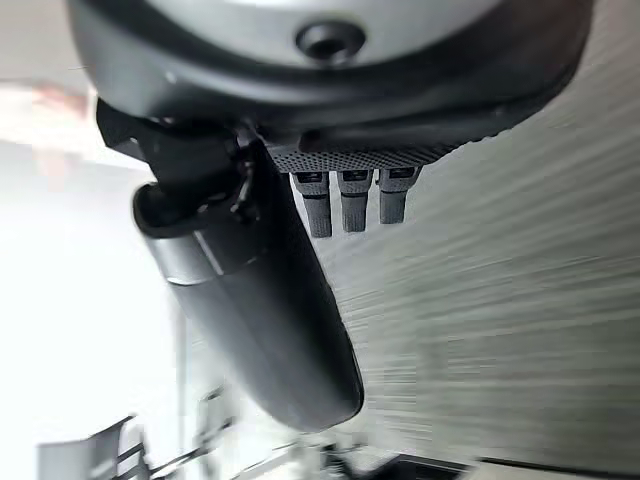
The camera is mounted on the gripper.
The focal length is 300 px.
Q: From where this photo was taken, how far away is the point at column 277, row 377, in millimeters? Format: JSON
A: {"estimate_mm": 80}
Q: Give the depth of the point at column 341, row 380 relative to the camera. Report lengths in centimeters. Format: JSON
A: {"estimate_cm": 9.0}
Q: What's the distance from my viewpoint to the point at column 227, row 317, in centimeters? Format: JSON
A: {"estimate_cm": 6.8}
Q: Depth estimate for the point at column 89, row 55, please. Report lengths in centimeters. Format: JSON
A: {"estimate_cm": 4.6}
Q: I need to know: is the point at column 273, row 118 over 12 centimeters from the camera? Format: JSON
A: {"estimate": false}
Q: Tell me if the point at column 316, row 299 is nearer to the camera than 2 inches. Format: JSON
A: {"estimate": false}
